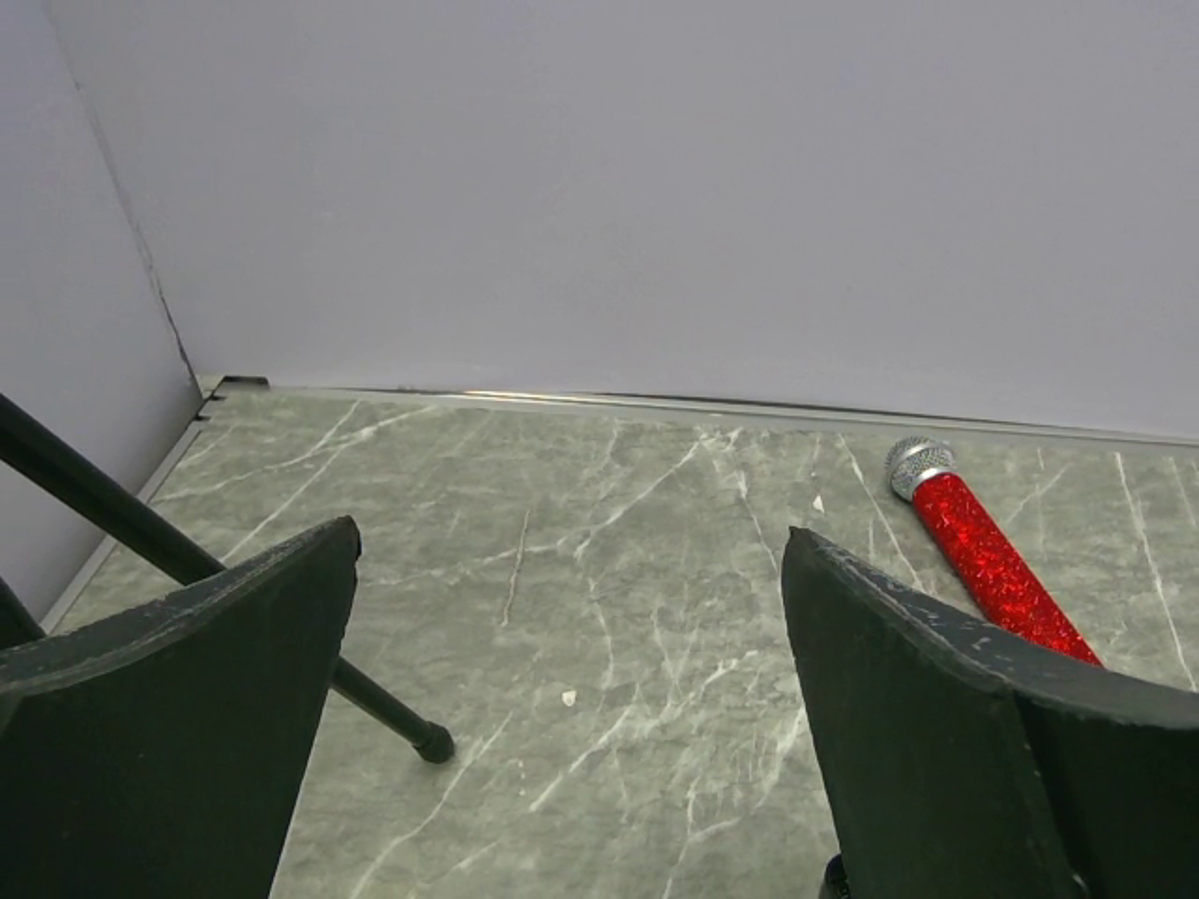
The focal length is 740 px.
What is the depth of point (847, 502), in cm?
56.9
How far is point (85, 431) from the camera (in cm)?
54.0
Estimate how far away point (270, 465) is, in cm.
57.7
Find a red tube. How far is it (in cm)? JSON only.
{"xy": [1005, 589], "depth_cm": 46.9}
